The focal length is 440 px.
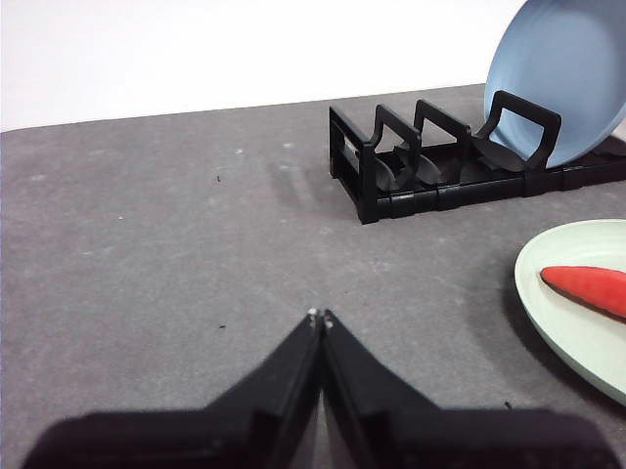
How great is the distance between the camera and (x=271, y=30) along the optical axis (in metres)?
0.704

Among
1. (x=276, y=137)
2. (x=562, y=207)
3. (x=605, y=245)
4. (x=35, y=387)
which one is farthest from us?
(x=276, y=137)

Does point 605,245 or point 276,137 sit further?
point 276,137

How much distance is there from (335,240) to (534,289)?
16.3 centimetres

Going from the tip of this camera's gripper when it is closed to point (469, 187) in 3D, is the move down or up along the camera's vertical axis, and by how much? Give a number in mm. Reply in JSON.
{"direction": "up", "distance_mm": 74}

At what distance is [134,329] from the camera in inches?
12.21

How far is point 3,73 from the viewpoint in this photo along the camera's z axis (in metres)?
0.645

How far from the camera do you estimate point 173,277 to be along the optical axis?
358 mm

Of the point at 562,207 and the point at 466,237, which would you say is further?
the point at 562,207

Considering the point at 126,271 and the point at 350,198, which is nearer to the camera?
the point at 126,271

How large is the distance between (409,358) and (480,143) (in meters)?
0.330

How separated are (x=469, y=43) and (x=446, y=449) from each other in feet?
2.825

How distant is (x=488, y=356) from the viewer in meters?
0.281

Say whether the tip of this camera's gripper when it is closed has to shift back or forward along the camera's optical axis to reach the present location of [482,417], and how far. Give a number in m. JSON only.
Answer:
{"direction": "back", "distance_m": 0.077}

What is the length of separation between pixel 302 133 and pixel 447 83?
0.350 metres

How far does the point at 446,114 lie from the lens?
43.2cm

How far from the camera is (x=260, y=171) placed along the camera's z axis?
52.9 cm

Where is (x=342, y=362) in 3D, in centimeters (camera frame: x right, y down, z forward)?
(0.5, 2.7, 9.6)

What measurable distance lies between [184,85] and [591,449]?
2.482 ft

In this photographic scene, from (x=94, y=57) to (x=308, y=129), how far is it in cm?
33.8

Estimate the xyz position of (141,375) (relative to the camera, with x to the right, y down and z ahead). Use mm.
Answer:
(-111, 87, 277)

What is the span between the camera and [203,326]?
31.0cm

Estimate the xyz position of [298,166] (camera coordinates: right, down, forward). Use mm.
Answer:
(-26, -83, 537)

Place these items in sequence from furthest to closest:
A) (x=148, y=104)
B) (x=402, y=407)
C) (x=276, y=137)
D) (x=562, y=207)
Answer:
1. (x=148, y=104)
2. (x=276, y=137)
3. (x=562, y=207)
4. (x=402, y=407)

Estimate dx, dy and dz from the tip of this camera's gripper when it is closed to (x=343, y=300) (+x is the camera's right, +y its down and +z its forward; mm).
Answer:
(18, 22, 196)

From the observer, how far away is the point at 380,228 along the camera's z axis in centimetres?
41.2

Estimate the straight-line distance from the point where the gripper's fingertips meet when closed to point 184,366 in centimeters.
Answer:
18.0
